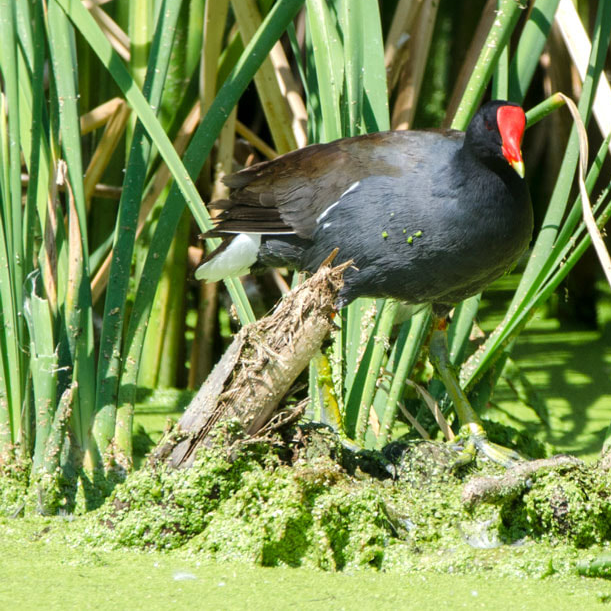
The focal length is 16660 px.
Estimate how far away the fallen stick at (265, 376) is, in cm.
1060.6
